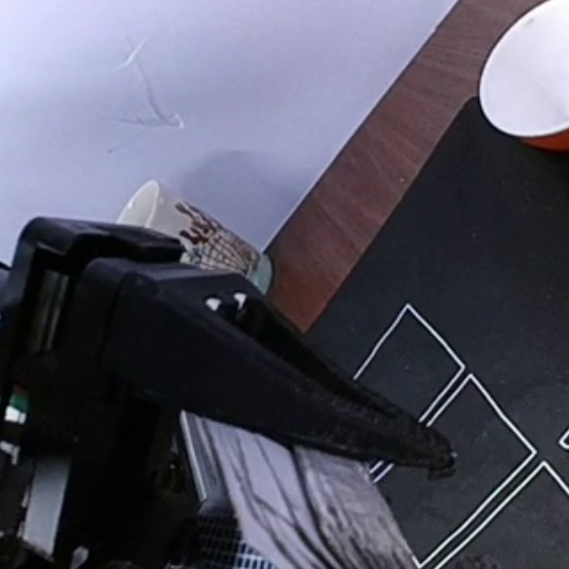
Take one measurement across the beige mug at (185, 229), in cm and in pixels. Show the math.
Actual size ≈ 15.2 cm
Edge pixels: (131, 198), (270, 279)
Size in pixels = √((270 − 131)² + (279 − 198)²) = 161 px
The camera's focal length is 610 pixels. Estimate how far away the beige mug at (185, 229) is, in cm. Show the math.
Distance = focal length × actual size ÷ size in pixels = 610 × 15.2 ÷ 161 = 57.6 cm
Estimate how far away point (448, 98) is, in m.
0.488
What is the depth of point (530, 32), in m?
0.367
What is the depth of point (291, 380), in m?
0.119
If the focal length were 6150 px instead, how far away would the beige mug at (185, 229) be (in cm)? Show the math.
Distance = focal length × actual size ÷ size in pixels = 6150 × 15.2 ÷ 161 = 580.6 cm
